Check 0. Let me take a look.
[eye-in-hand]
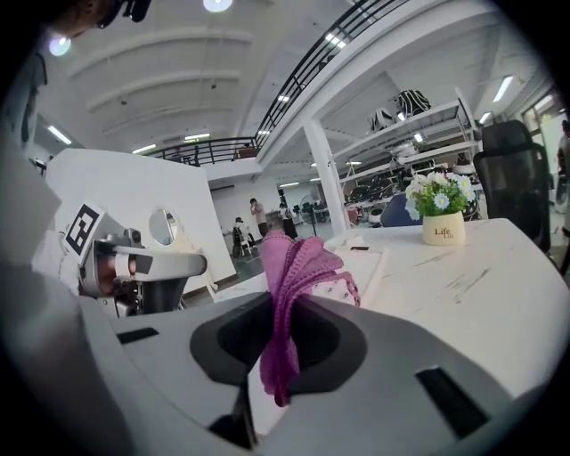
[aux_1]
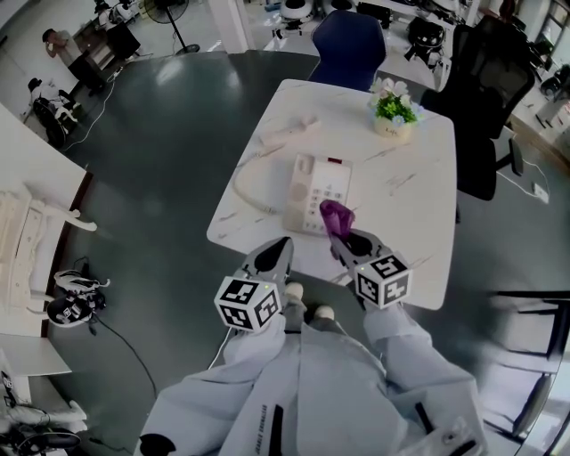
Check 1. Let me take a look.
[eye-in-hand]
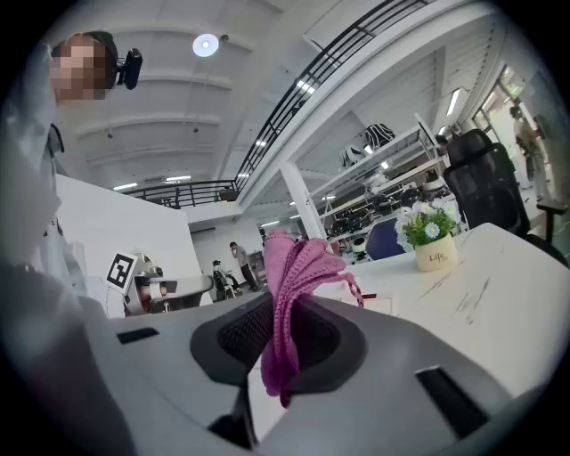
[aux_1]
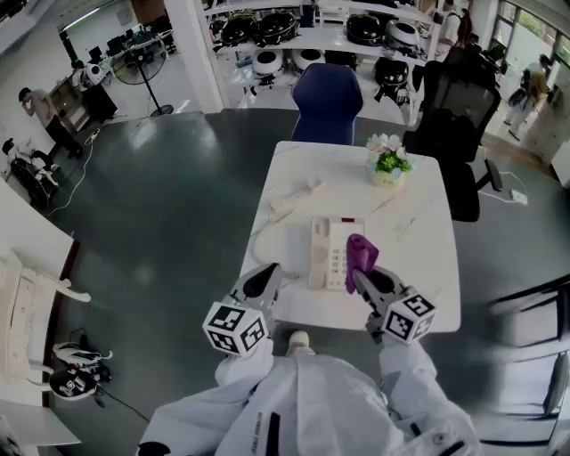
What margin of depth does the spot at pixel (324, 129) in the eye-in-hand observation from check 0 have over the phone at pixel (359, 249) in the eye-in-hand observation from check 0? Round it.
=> About 8 feet
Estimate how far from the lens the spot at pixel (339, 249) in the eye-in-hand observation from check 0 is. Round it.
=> About 1 foot
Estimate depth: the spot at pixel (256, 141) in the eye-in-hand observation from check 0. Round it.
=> About 14 feet
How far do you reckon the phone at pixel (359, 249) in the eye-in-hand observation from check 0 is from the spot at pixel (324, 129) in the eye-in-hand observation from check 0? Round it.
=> About 12 feet
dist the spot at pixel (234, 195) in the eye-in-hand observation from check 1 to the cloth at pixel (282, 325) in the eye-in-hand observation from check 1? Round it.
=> About 17 feet
